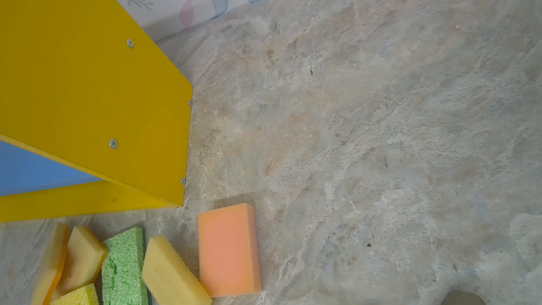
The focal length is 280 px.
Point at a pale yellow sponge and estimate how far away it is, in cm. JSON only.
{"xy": [182, 297], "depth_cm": 32.6}
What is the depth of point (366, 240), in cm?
30.8
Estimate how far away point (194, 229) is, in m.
0.398
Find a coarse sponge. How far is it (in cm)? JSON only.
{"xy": [125, 292], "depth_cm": 39.2}
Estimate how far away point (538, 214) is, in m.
0.258
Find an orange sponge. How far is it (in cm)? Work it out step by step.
Pixel: (226, 225)
Edge pixels: (199, 253), (257, 247)
Span in the image = sqrt((257 - 199)^2 + (253 - 247)^2) = 58 px
Real span: about 7.5 cm
Depth = focal length * real span / span in the image = 280 * 7.5 / 58 = 36.2 cm
